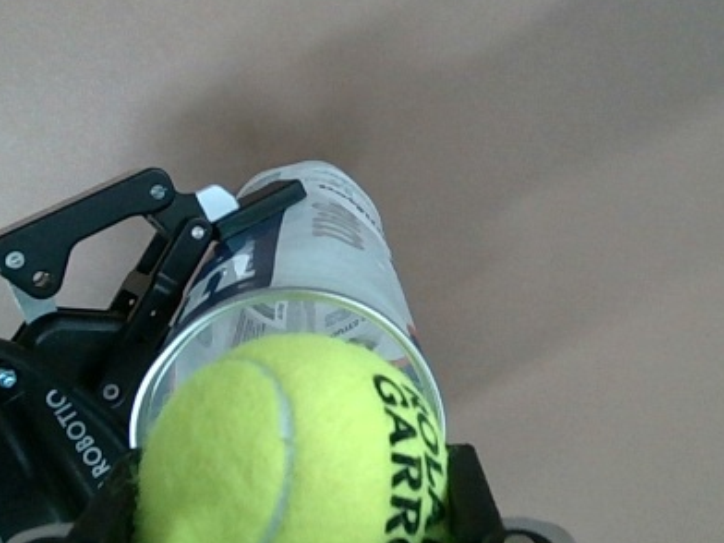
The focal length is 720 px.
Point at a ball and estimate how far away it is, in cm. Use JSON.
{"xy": [296, 488], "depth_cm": 11.9}
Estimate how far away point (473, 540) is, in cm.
11.9
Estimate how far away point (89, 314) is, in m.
0.225
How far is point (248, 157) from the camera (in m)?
0.385
